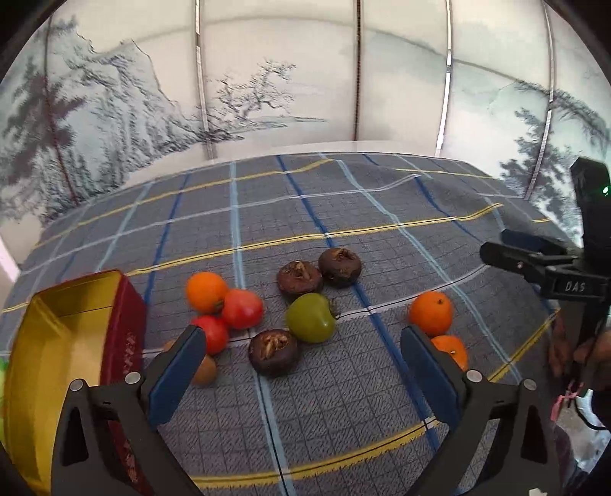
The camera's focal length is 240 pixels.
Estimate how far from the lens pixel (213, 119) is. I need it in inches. ~22.4 in
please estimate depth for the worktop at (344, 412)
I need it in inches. ~5.2 in
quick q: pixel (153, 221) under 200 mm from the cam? no
